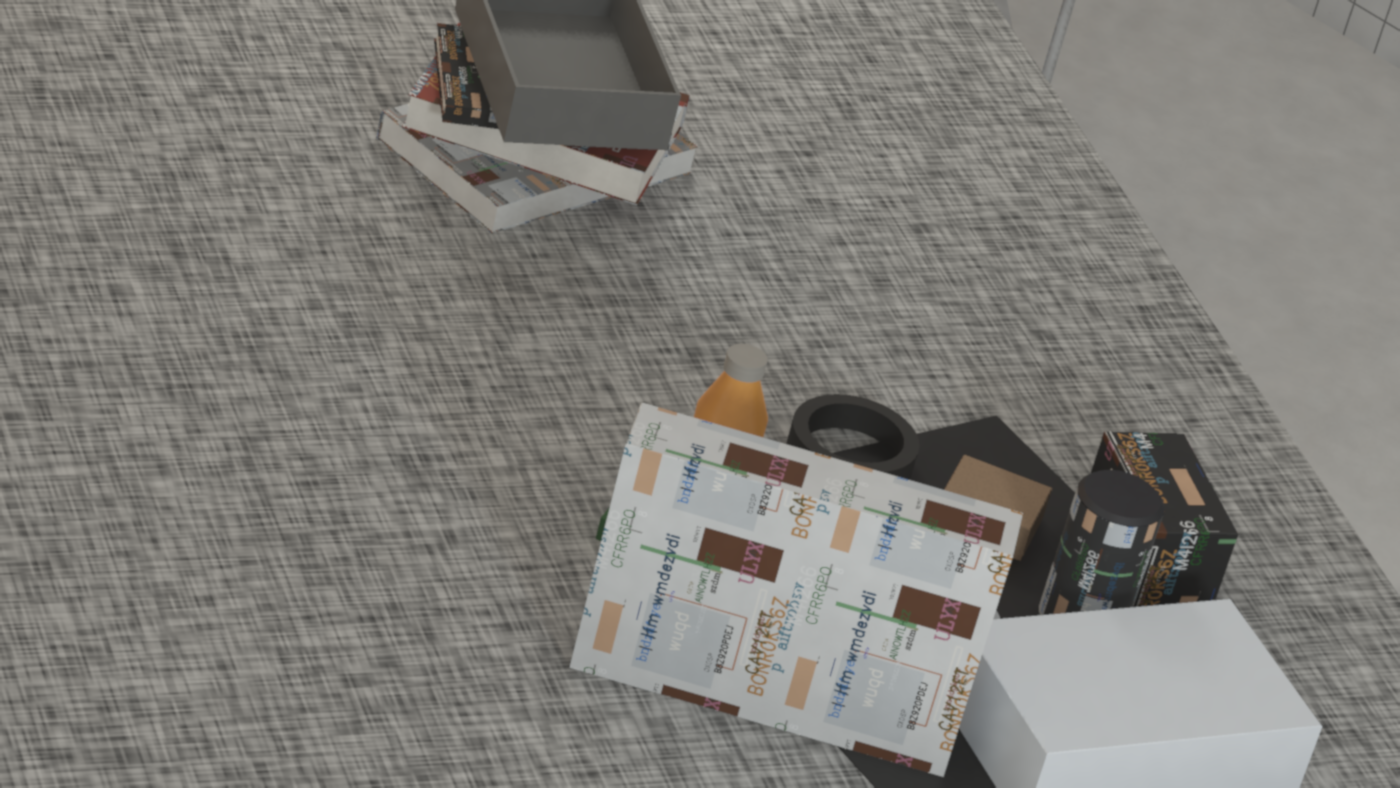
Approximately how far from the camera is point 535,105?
3637 millimetres

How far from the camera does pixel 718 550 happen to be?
3.159 metres

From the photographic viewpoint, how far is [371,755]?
311.6 cm

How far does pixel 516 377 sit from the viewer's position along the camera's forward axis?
3.520 meters

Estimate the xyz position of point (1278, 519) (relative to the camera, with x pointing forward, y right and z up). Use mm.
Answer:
(3584, 454, -99)

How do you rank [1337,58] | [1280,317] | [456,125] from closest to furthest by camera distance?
[456,125]
[1280,317]
[1337,58]

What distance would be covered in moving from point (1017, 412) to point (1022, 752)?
49.7 cm

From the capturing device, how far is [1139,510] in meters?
3.332

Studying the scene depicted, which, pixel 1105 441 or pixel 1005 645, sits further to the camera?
pixel 1105 441

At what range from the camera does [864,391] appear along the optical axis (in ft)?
11.833

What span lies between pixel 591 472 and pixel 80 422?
1.263ft

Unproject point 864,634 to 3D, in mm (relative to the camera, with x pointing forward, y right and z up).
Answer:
(3174, 114, -167)

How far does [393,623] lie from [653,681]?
0.621 ft

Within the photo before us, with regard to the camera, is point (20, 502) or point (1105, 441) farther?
point (1105, 441)

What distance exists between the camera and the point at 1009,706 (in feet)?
10.517

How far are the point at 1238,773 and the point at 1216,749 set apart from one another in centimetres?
3.7

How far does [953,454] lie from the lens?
3559 mm

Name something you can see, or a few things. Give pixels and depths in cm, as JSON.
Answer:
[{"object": "can", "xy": [1103, 544], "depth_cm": 333.2}]
